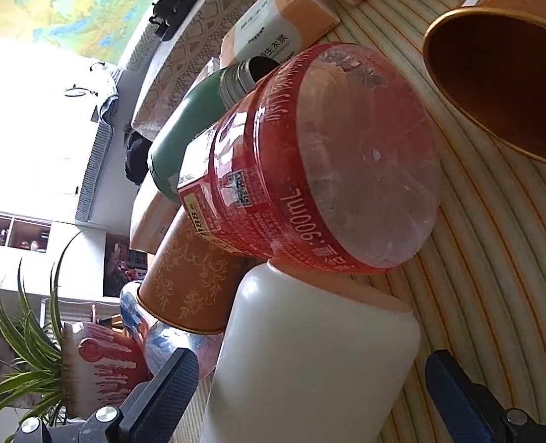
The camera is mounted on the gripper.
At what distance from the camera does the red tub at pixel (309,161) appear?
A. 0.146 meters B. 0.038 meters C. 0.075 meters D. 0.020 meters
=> C
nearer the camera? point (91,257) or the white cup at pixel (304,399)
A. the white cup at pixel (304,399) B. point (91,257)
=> A
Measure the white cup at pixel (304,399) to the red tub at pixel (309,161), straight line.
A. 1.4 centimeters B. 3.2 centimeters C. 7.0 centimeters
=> C
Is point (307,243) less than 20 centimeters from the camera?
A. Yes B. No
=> A
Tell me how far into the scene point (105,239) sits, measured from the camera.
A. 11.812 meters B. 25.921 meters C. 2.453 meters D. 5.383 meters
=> C
